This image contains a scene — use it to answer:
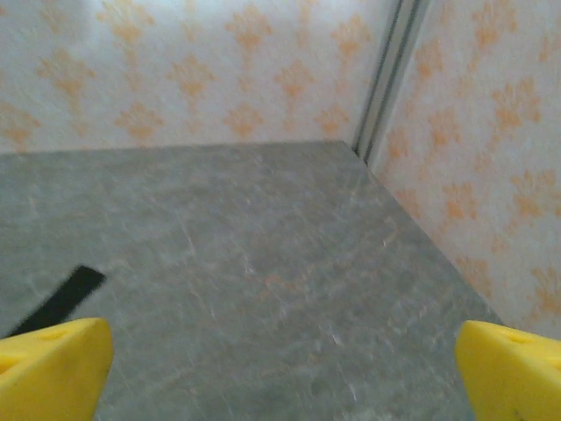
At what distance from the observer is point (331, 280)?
0.336 meters

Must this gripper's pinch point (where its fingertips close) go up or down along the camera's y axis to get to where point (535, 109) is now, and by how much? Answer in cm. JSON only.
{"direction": "up", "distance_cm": 12.8}

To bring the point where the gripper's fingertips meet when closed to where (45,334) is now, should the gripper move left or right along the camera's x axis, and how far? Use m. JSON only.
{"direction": "left", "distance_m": 0.057}

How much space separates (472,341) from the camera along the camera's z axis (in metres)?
0.087

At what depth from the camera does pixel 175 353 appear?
0.847 feet

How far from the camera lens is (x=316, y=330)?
29.1cm

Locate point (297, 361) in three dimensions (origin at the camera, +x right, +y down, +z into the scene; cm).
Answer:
(1.1, 12.0, 26.6)

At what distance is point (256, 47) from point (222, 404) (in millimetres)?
402

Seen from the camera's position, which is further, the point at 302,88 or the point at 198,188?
the point at 302,88

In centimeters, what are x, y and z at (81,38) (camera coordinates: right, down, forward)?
(-22.7, -18.9, 37.9)

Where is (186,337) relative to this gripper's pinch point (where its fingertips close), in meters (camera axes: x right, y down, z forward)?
(-0.078, 0.067, 0.176)

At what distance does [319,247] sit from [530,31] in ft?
0.942

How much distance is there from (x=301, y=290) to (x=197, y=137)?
287 mm

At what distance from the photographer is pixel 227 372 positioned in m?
0.253

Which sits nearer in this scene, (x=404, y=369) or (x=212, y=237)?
(x=404, y=369)

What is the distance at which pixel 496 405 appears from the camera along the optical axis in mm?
78

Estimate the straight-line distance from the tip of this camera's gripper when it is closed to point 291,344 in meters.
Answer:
0.199

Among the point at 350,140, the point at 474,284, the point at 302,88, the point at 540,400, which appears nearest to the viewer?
the point at 540,400

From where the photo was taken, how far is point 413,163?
490mm

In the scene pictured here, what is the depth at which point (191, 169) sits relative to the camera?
1.474 feet

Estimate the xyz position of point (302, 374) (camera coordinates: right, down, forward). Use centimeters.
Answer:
(1.4, 12.7, 25.9)

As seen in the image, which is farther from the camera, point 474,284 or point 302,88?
point 302,88

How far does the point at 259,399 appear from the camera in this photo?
241 mm

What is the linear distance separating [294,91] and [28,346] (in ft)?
1.553

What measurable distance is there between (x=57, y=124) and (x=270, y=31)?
0.293 meters

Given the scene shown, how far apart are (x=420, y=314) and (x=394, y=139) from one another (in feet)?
0.972

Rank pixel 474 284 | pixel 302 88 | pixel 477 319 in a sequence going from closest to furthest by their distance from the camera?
pixel 477 319, pixel 474 284, pixel 302 88
